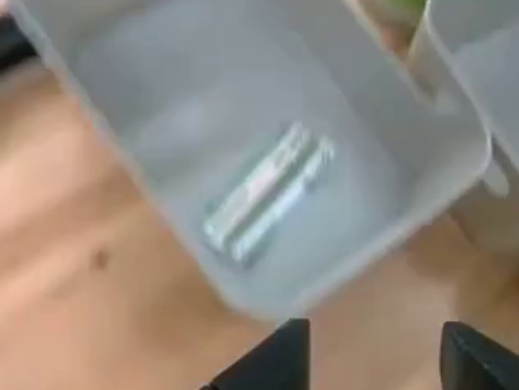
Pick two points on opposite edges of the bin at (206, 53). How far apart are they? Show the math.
Real span: about 13.7 cm
Opposite edges: (126, 160), (341, 0)
Apparent span = sqrt((341 - 126)^2 + (160 - 0)^2) = 268 px
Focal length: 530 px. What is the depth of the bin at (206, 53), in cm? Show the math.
Distance = focal length * real span / apparent span = 530 * 13.7 / 268 = 27.1 cm
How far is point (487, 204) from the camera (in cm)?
27.3
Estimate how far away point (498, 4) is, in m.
0.301
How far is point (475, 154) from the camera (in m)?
0.232
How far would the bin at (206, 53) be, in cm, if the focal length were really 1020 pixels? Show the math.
Distance = focal length * real span / apparent span = 1020 * 13.7 / 268 = 52.1 cm
